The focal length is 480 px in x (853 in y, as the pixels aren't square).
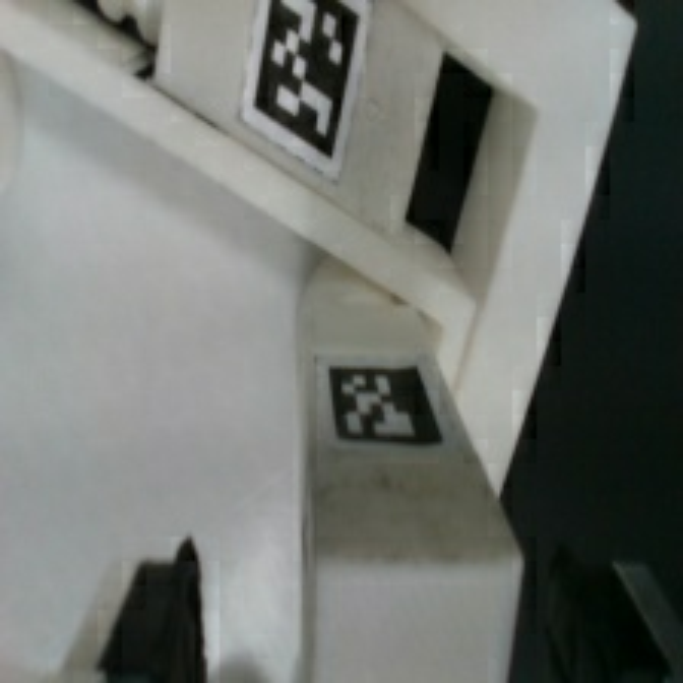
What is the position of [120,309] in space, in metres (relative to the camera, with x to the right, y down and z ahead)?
(-0.069, -0.005, 0.148)

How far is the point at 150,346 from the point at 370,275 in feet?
0.237

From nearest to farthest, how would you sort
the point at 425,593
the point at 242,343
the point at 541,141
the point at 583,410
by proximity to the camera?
the point at 425,593
the point at 541,141
the point at 242,343
the point at 583,410

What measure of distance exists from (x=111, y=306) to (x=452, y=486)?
0.368 ft

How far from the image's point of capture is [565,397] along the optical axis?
0.176 m

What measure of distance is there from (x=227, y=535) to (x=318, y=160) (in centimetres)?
8.6

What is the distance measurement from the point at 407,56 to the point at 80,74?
7.5cm

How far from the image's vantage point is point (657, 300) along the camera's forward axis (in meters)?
0.172

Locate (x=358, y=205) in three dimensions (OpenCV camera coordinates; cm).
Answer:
(0.3, -1.9, 12.4)

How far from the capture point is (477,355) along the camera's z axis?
136mm

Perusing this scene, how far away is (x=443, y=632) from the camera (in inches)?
2.89

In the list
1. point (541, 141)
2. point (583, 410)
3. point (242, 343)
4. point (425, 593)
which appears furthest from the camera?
point (583, 410)

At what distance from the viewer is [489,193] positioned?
5.49 inches

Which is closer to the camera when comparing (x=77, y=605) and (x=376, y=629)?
(x=376, y=629)

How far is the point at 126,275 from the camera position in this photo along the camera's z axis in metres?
0.146

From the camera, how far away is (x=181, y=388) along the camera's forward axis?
0.509 ft

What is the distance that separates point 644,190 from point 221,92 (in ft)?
0.457

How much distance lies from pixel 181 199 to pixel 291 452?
58 millimetres

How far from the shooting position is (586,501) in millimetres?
186

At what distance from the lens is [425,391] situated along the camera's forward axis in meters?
0.103

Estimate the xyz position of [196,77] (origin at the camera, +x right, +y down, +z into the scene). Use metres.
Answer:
(-0.035, -0.034, 0.114)

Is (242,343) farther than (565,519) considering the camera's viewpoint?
No

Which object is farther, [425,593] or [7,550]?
[7,550]
